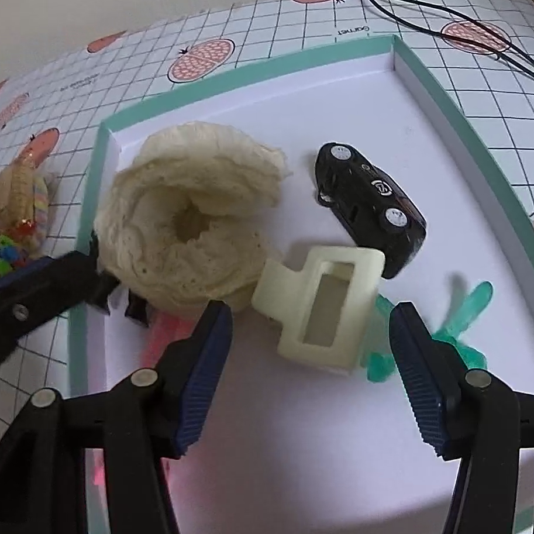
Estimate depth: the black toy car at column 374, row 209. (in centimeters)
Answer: The black toy car at column 374, row 209 sits about 15.8 cm away.
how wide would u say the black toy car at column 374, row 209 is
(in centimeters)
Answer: About 3.4 cm across.
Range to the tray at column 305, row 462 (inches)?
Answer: The tray at column 305, row 462 sits about 5.1 in away.
